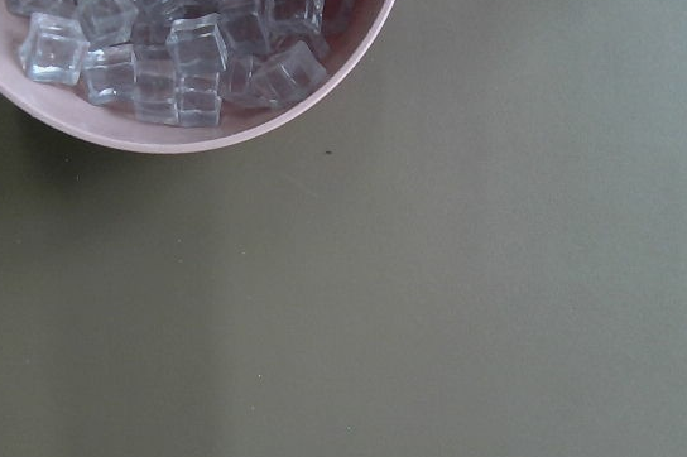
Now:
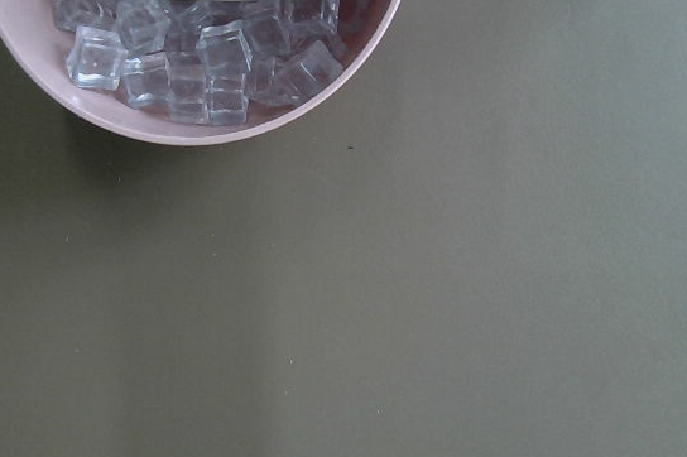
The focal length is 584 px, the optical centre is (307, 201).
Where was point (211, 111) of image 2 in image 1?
[181, 111]
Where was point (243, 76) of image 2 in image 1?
[217, 75]
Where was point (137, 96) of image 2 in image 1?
[98, 91]
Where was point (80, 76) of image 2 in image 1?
[35, 68]
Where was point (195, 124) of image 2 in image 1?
[162, 124]
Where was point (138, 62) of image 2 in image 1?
[101, 54]
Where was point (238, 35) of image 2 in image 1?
[212, 31]
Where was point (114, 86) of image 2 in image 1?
[73, 80]
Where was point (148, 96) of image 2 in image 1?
[111, 92]
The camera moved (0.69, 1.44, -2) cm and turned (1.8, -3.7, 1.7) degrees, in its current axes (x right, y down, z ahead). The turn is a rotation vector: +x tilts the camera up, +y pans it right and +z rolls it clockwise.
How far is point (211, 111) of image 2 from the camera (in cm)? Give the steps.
In image 1: (181, 111)
Lens distortion: small
Without the rotation = (181, 111) rotated by (-1.8, 3.7, -1.7) degrees = (218, 134)
Shift in y = 134 - 111 = 23 px
Pixels from centre = 134 - 201 = -67 px
Depth = (focal length * move down - pixels from centre * move ahead) / shift = (584 * 1.44 - (-67) * (-2)) / 23 = (840.96 - 134) / 23 = 706.96 / 23 = 30.7 cm
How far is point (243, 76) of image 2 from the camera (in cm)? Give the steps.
In image 1: (217, 75)
Lens distortion: small
Without the rotation = (217, 75) rotated by (-1.8, 3.7, -1.7) degrees = (252, 97)
Shift in y = 97 - 76 = 21 px
Pixels from centre = 97 - 201 = -104 px
Depth = (focal length * move down - pixels from centre * move ahead) / shift = (584 * 1.44 - (-104) * (-2)) / 21 = (840.96 - 208) / 21 = 632.96 / 21 = 30.1 cm
